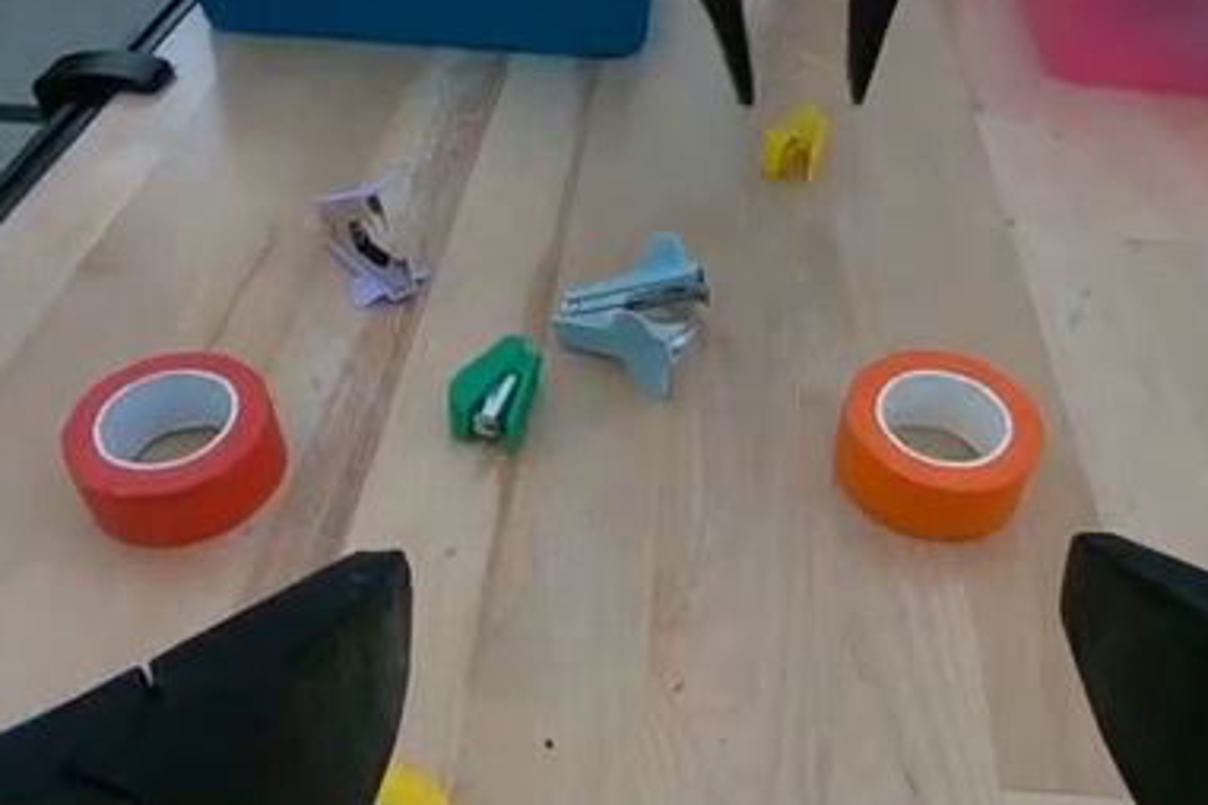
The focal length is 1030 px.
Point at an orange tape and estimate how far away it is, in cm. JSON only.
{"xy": [933, 495], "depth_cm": 30.5}
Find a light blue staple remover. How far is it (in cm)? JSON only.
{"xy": [623, 318], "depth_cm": 35.0}
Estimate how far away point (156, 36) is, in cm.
53.3
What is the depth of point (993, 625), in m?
0.30
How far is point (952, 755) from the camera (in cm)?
26.7
